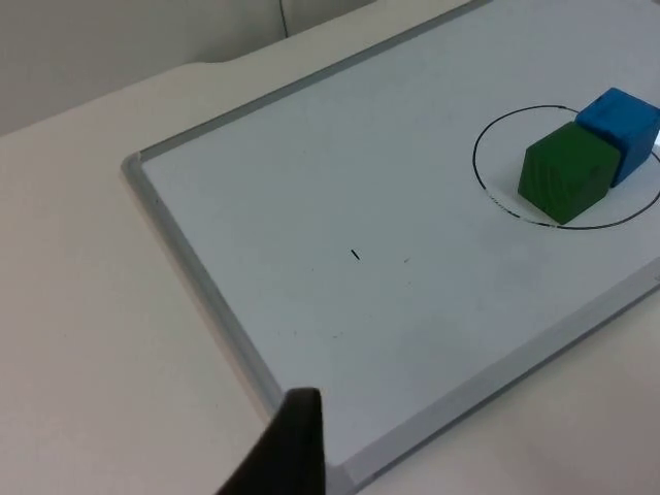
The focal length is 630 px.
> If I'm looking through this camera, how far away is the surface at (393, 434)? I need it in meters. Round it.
0.41 m
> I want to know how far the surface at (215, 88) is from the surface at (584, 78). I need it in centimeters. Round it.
38 cm
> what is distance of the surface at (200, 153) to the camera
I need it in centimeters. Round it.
61 cm
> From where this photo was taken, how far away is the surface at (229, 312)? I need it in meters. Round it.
0.48 m
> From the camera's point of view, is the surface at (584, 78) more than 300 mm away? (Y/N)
Y
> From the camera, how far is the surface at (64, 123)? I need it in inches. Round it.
27 in
